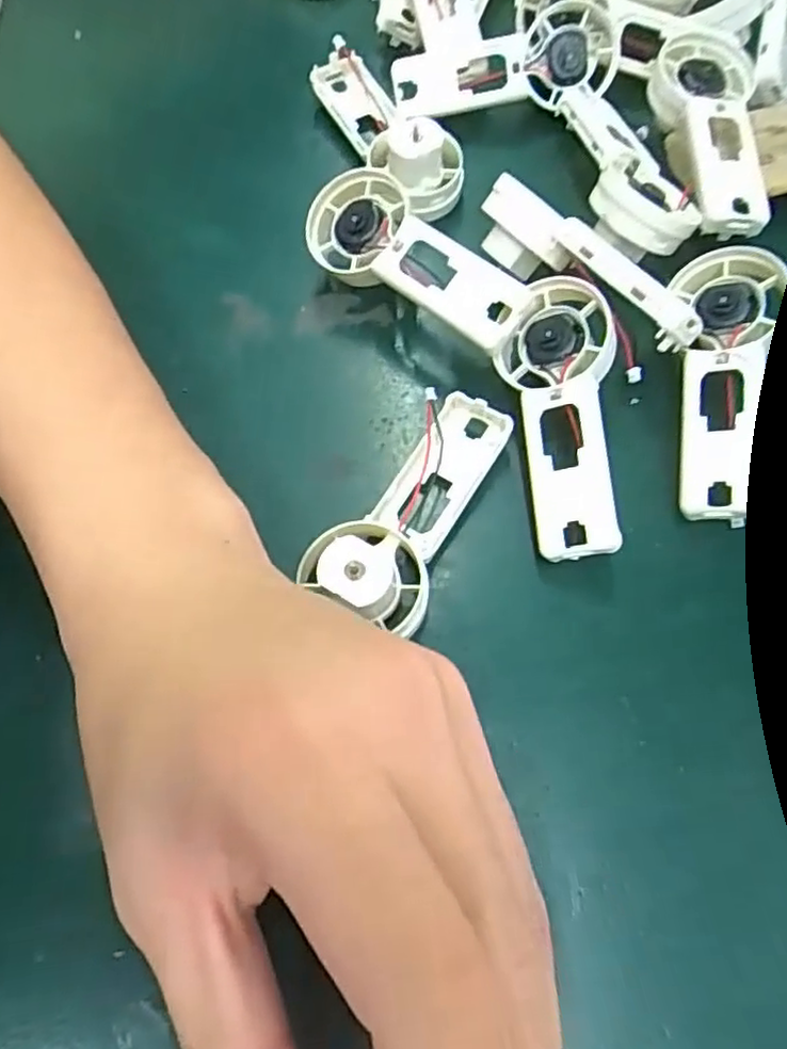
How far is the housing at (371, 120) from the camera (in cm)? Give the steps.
Edges: (314, 65), (454, 208)
True size ≈ 8.2 cm
Size in the image = √((454 − 314)² + (208 − 65)²) = 200 px
Focal length ≈ 740 px
Distance = focal length × true size ÷ size in the image = 740 × 8.2 ÷ 200 = 30.3 cm
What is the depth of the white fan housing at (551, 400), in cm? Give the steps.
Edges: (550, 276), (559, 562)
True size ≈ 9.1 cm
Size in the image = √((559 − 550)² + (562 − 276)²) = 286 px
Distance = focal length × true size ÷ size in the image = 740 × 9.1 ÷ 286 = 23.5 cm
